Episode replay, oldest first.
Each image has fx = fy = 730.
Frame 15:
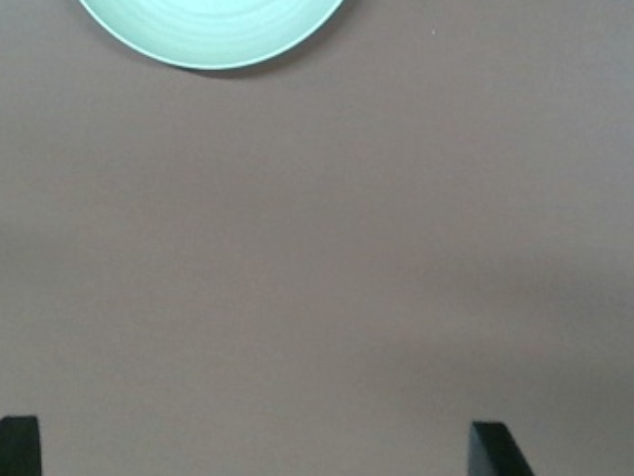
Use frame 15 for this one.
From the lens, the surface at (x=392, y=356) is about 575 mm away.
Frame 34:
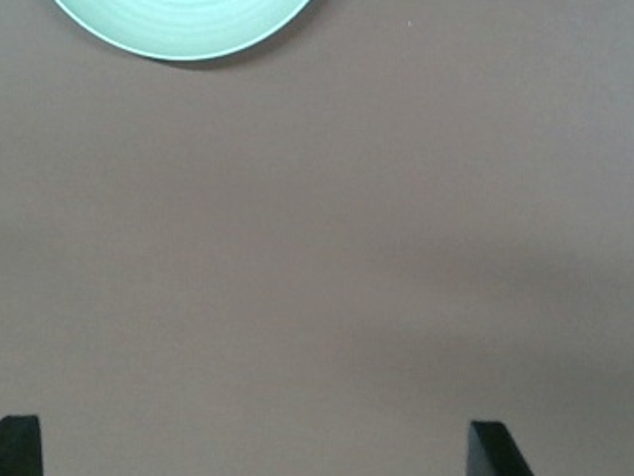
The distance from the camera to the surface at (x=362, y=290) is 556 mm.
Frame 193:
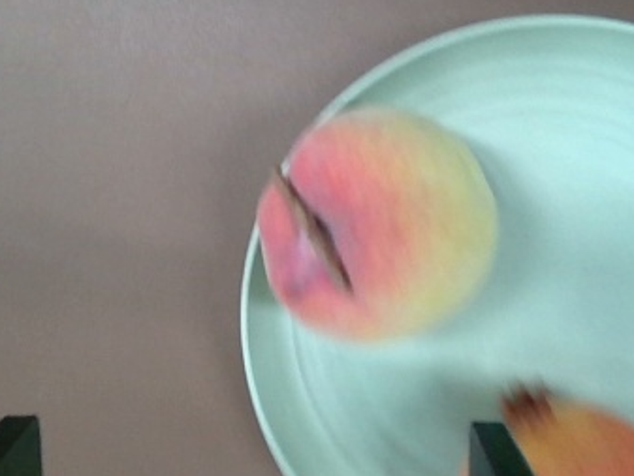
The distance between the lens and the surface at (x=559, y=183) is 285 mm.
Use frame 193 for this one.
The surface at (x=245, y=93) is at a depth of 301 mm.
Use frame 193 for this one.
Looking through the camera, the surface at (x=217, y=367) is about 323 mm away.
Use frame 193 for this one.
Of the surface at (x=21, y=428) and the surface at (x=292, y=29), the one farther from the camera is the surface at (x=292, y=29).
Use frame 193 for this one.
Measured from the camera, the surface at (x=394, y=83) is 276 mm away.
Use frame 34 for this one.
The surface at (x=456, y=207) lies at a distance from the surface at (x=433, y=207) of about 17 mm.
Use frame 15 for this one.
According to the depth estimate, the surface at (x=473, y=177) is 540 mm from the camera.
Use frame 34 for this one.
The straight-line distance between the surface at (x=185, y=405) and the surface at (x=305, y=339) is 109 mm.
